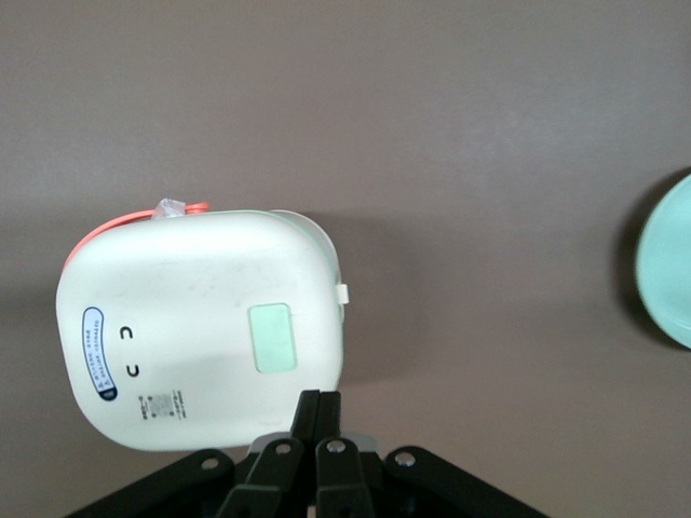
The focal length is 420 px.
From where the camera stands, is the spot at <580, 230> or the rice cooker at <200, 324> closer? rice cooker at <200, 324>
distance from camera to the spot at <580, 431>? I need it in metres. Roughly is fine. 0.46
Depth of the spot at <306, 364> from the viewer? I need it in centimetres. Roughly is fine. 27
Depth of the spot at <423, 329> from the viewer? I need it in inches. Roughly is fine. 18
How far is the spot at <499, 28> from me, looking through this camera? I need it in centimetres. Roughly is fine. 40
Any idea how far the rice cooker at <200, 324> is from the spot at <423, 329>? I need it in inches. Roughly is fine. 10
